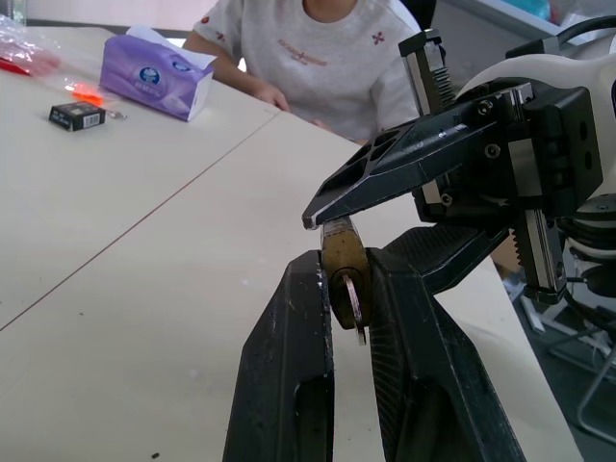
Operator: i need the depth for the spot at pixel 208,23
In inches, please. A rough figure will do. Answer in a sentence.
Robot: The spot at pixel 208,23 sits about 34 inches away.
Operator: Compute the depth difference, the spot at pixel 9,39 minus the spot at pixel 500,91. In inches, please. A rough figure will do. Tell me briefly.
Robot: Roughly 13 inches farther from the camera.
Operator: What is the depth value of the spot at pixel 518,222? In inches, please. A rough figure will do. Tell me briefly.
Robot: Depth: 5 inches.
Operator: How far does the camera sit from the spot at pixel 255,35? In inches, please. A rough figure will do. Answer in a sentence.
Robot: It's roughly 33 inches from the lens.
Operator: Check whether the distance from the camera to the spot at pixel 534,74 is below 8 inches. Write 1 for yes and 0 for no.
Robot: 1
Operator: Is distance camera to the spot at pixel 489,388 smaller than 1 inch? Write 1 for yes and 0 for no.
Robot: 0
